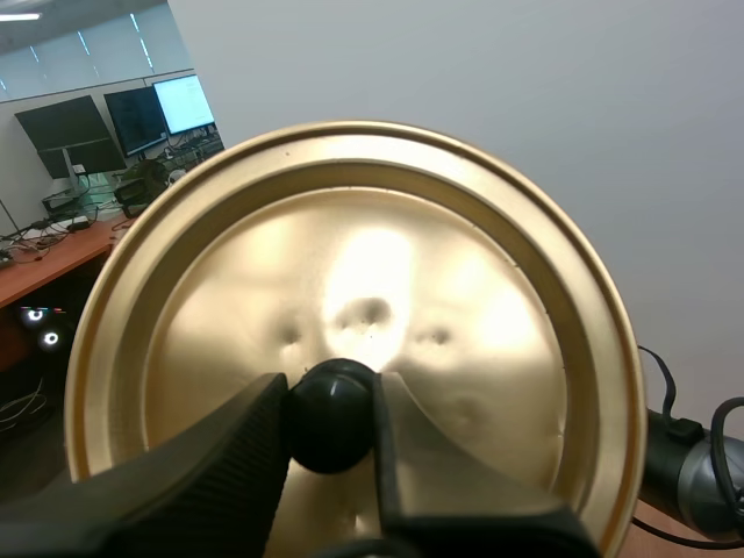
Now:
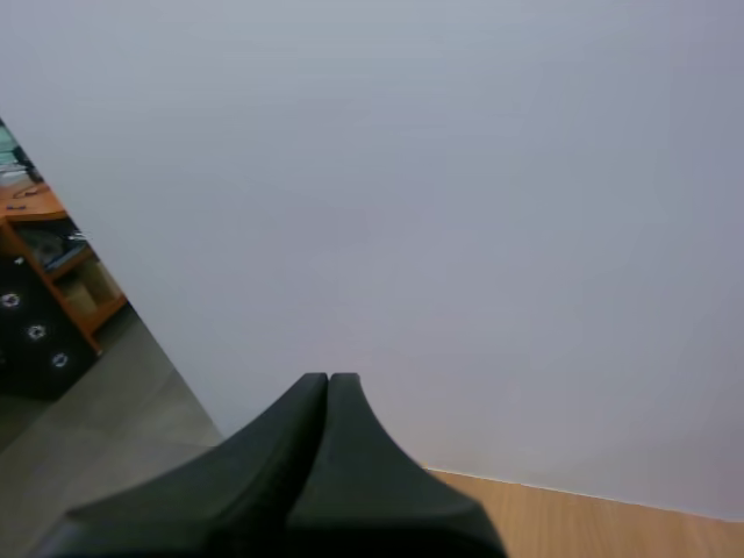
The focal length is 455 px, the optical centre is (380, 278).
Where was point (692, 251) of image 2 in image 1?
[636, 235]
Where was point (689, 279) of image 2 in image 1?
[637, 252]
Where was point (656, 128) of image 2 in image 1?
[608, 167]
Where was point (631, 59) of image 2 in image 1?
[592, 133]
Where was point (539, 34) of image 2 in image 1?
[545, 120]
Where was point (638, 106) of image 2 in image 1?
[597, 155]
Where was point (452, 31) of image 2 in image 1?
[500, 118]
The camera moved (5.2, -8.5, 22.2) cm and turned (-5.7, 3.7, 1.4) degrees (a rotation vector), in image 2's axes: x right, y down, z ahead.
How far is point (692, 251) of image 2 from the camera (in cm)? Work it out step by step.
Match in image 1: (636, 235)
Lens distortion: small
With the camera's turn undone = (636, 235) rotated by (5.7, -3.7, -1.4) degrees = (600, 185)
Parallax in x = 600 - 692 = -92 px
Pixels from centre = 600 - 380 = 220 px
Depth = (focal length * move right - pixels from centre * move ahead) / parallax = (455 * 5.2 - 220 * 22.2) / (-92) = (2366 - 4884) / (-92) = -2518 / (-92) = 27.4 cm
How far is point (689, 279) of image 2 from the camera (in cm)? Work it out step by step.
Match in image 1: (637, 252)
Lens distortion: small
With the camera's turn undone = (637, 252) rotated by (5.7, -3.7, -1.4) degrees = (601, 202)
Parallax in x = 601 - 689 = -88 px
Pixels from centre = 601 - 380 = 221 px
Depth = (focal length * move right - pixels from centre * move ahead) / parallax = (455 * 5.2 - 221 * 22.2) / (-88) = (2366 - 4906.2) / (-88) = -2540.2 / (-88) = 28.9 cm
